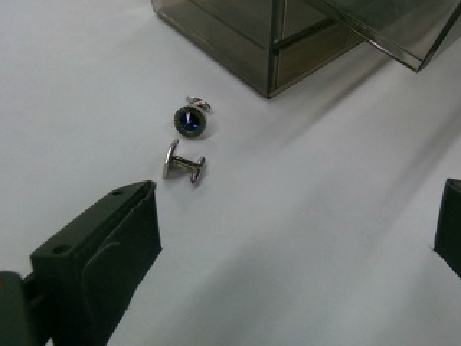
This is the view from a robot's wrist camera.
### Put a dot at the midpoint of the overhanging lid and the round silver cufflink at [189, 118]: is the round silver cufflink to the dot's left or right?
left

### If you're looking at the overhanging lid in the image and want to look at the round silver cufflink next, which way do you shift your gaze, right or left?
left

